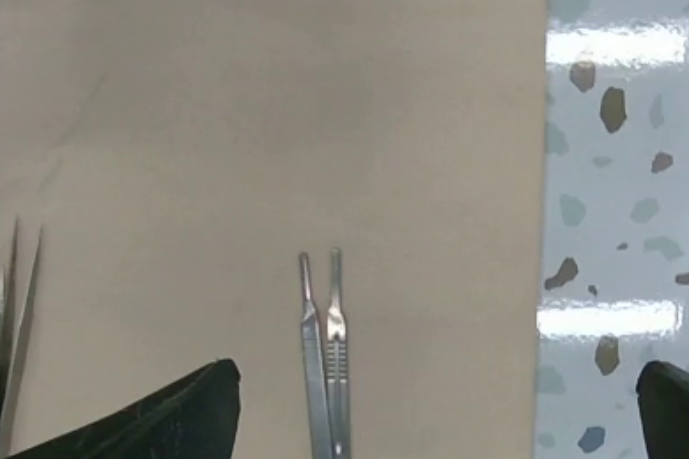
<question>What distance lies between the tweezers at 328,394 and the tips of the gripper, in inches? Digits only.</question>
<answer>8</answer>
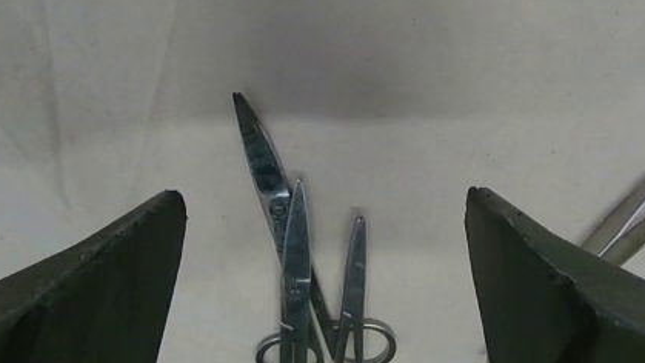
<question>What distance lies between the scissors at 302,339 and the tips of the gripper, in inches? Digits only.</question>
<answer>4</answer>
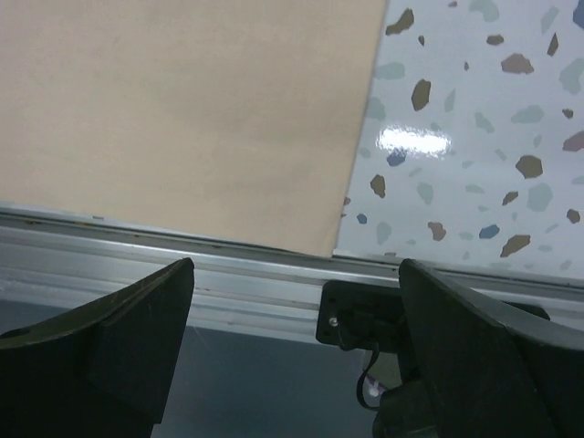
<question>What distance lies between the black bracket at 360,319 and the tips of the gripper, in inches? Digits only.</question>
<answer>8</answer>
